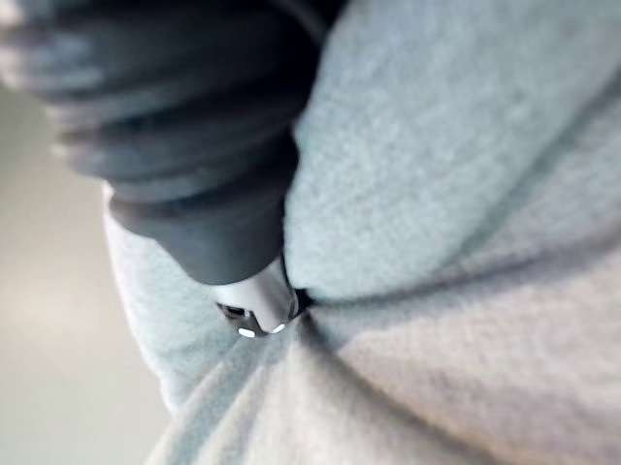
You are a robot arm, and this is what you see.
Operator: Tell me the distance from the viewpoint to the surface at x=389, y=77.
Robot: Roughly 5 cm.
Operator: How far away does the surface at x=471, y=125 sit from the point where this was shot?
Robot: I'd say 5 cm.
Operator: From the camera's point of view, which is nearer: the surface at x=185, y=302 or the surface at x=277, y=236?
Robot: The surface at x=277, y=236 is the nearer one.
Operator: What's the z-distance of the surface at x=361, y=249 from the camera?
Robot: 7 cm from the camera.
Operator: what depth is the surface at x=283, y=103 at
Robot: About 6 cm from the camera.
